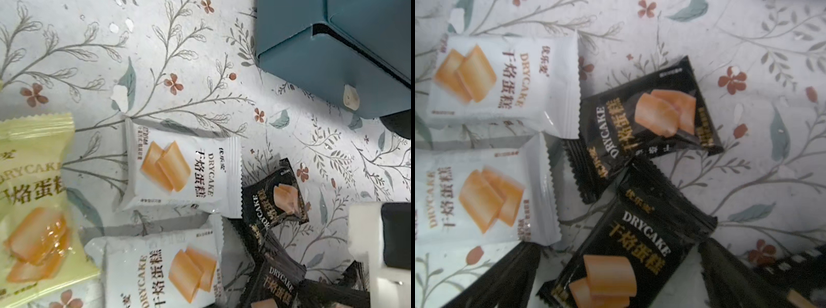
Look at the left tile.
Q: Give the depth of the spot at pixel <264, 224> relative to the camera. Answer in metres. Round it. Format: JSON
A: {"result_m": 0.27}
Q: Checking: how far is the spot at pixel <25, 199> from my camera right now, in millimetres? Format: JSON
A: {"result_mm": 169}
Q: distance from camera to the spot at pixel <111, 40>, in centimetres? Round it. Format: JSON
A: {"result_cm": 23}
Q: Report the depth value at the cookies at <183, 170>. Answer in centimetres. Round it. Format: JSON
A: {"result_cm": 24}
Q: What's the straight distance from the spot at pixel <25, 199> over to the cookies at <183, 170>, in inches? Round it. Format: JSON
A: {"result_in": 4}
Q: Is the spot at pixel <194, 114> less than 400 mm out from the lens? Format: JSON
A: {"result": true}
